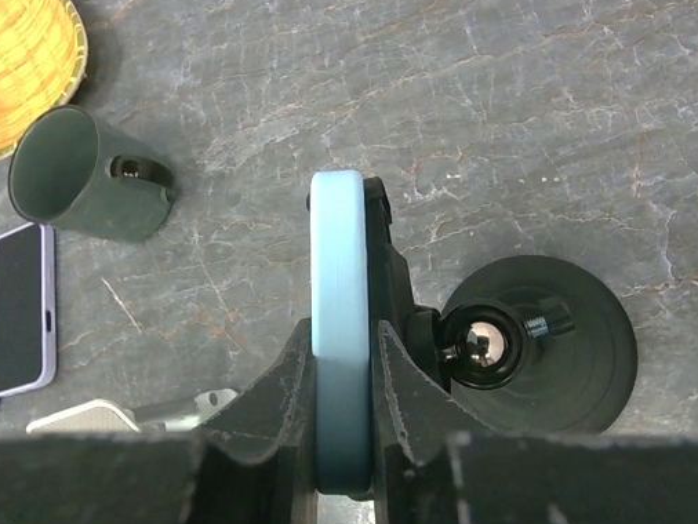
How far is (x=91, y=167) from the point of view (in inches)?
17.54

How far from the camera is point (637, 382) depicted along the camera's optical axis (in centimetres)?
29.1

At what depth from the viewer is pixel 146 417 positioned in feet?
1.118

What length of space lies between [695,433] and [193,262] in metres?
0.350

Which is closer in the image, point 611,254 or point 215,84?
point 611,254

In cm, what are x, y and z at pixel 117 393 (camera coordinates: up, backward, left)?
(-10.5, -43.2, 18.5)

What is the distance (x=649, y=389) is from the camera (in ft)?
0.947

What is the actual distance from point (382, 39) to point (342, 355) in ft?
1.116

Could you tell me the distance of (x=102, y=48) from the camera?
523mm

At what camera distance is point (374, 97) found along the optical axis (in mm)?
392

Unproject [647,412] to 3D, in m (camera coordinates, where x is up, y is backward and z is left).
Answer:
(-0.081, -0.287, -0.161)

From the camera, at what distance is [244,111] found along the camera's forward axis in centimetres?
43.7

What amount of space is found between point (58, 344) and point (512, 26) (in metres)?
0.443

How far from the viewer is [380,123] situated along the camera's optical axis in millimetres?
386

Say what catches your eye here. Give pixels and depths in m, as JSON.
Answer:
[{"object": "phone stand", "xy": [562, 338], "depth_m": 0.295}, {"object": "table", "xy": [537, 48], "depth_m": 0.350}]

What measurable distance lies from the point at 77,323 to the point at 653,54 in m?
0.477

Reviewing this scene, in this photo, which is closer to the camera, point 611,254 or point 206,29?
point 611,254
